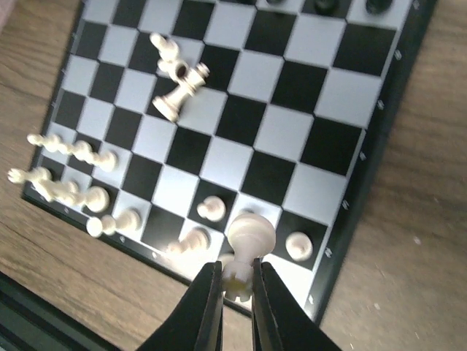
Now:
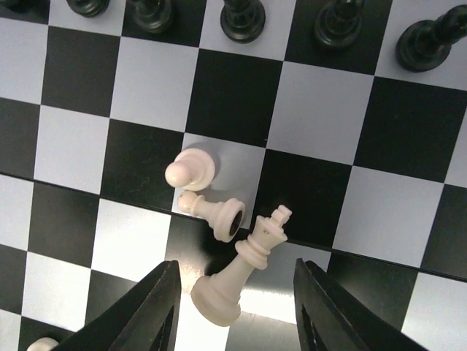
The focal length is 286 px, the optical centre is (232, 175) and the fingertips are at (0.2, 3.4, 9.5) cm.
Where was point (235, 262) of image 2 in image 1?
[178, 91]
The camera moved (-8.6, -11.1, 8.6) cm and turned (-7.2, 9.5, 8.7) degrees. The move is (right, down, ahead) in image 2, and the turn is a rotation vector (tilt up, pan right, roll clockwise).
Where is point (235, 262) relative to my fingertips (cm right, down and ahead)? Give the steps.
In image 1: (178, 91)
Lens distortion: small
Corrected for the turn = (178, 91) rotated by (7.2, -9.5, -8.7) degrees = (107, 59)
Shift in y = 59 - 262 = -203 px
Pixels from centre = 59 - 175 = -116 px
Depth = (focal length * move down - pixels from centre * move ahead) / shift = (286 * (-11.1) - (-116) * 8.6) / (-203) = (-3174.6 - (-997.6)) / (-203) = -2177 / (-203) = 10.7 cm
Right of the camera = (x - centre x) * depth / focal length = (235 - 232) * 10.7 / 286 = 0.1 cm
Down from the camera = (y - centre y) * depth / focal length = (262 - 175) * 10.7 / 286 = 3.3 cm
Offset = (right, down, depth) - fingertips = (0.1, 3.3, 10.7) - (0.2, 3.4, 9.5) = (-0.1, -0.1, 1.2) cm
Would the fingertips close on that exact spot? maybe
